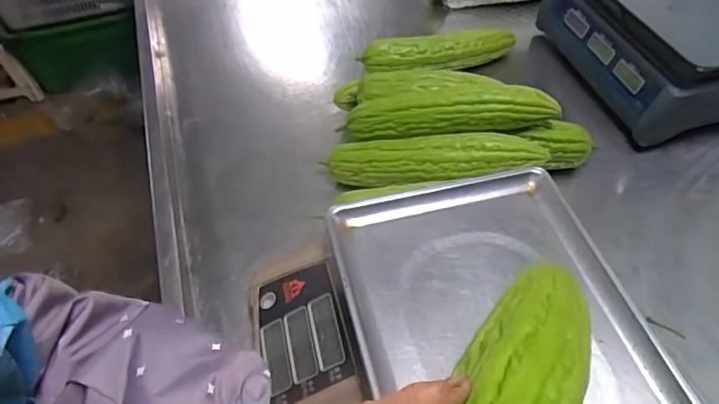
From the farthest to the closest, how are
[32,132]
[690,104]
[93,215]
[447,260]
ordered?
[32,132], [93,215], [690,104], [447,260]

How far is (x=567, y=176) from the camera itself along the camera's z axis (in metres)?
0.707

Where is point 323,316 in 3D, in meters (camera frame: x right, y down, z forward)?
(-0.036, 0.112, 0.517)

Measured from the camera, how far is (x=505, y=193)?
0.559m

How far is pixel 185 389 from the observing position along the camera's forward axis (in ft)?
0.884

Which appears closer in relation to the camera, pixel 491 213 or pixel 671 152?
pixel 491 213

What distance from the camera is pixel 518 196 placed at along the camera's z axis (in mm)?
558

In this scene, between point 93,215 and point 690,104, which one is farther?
point 93,215

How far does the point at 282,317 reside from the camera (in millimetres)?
536

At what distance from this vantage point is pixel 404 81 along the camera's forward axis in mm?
702

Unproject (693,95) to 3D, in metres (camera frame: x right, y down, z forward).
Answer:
(0.427, -0.135, 0.674)

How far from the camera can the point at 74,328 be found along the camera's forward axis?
0.317 metres

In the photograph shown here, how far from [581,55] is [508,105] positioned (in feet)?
0.898

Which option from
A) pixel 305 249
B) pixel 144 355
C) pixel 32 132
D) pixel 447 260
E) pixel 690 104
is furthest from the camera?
pixel 32 132

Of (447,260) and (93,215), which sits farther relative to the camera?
(93,215)

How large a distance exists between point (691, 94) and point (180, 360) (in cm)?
68.5

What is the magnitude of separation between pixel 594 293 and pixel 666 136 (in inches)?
14.73

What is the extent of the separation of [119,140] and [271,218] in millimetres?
1372

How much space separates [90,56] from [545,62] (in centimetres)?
161.0

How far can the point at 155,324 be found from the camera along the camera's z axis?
315 millimetres

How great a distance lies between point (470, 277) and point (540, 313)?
215mm

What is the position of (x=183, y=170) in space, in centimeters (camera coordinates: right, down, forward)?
(-24.2, -4.3, 72.4)

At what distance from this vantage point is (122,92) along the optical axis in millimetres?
1900
